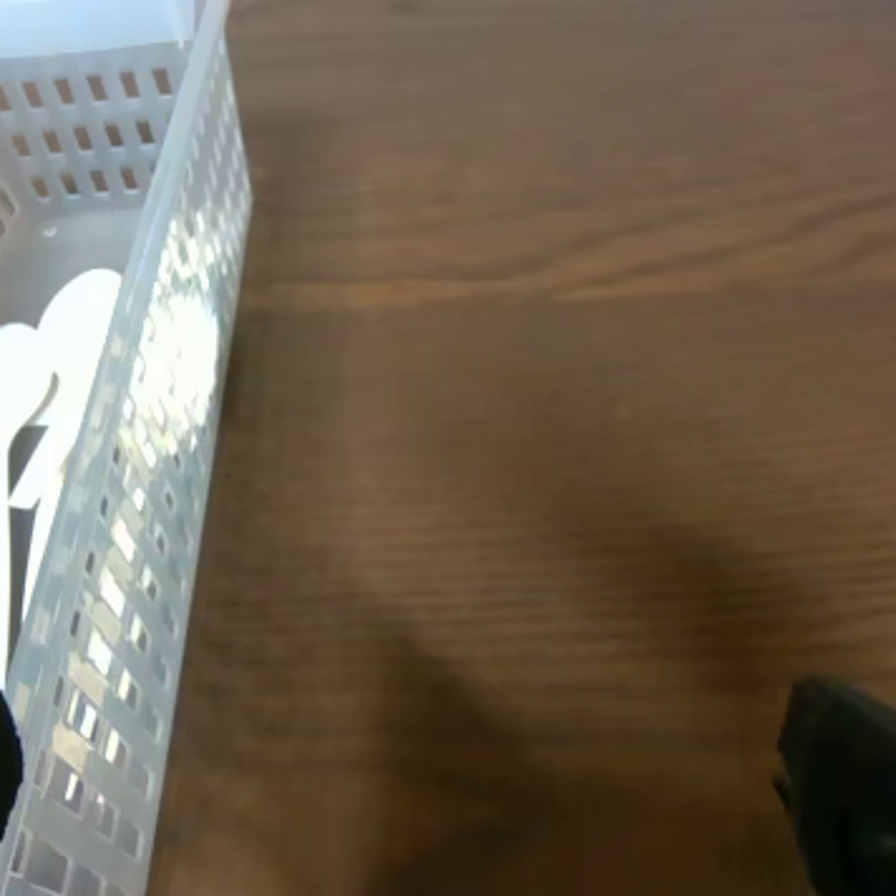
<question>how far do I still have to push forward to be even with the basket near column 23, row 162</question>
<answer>about 29.3 centimetres</answer>
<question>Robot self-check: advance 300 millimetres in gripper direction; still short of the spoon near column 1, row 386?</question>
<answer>nope</answer>
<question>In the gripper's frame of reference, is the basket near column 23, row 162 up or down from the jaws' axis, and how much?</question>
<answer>up 3.9 centimetres</answer>
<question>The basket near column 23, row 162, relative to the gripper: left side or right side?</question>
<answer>left</answer>
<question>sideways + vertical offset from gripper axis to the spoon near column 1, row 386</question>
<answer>left 13.9 centimetres, down 3.0 centimetres</answer>
